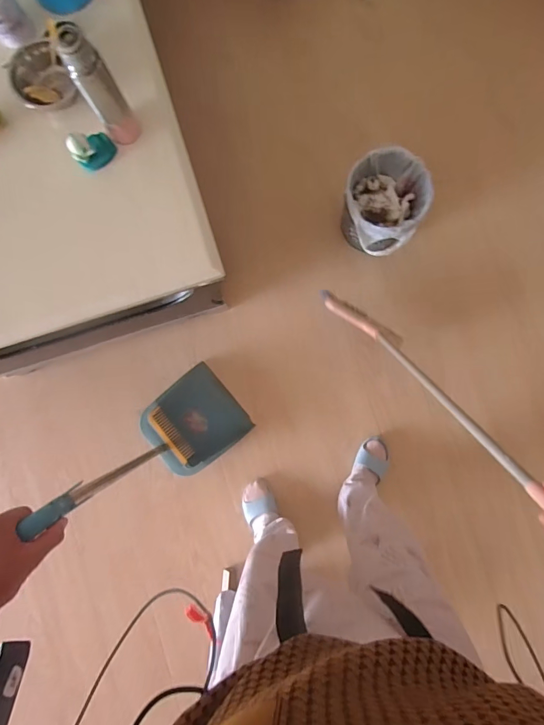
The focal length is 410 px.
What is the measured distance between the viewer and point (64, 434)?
133.9 centimetres

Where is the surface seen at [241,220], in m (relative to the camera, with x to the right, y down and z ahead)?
(-0.098, -0.453, 1.303)

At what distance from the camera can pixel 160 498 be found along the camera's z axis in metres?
1.287

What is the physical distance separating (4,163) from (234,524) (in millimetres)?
1125

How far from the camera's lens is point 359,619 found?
50.0 centimetres

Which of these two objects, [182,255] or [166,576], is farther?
[166,576]

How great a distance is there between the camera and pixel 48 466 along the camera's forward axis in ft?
4.375

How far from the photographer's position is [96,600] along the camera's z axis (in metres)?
1.295

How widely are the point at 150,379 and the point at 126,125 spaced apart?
28.24 inches

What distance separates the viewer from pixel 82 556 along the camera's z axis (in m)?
1.292

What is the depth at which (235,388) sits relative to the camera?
131.5cm

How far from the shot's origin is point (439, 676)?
0.313m

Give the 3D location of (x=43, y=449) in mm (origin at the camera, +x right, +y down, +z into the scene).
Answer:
(-745, 285, 1334)

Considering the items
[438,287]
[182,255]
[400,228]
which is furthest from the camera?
[438,287]

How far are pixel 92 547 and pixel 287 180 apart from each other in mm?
1334

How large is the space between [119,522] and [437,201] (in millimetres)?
1409

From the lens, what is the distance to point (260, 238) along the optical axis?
51.31 inches

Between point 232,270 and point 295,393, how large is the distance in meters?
0.434

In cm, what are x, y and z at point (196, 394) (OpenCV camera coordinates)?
(-23.7, 10.1, 127.9)

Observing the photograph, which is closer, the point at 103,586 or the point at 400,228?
the point at 400,228

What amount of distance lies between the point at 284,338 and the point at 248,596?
788 millimetres

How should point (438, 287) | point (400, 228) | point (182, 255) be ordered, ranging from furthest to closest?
point (438, 287) → point (400, 228) → point (182, 255)

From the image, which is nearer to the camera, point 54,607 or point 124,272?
point 124,272
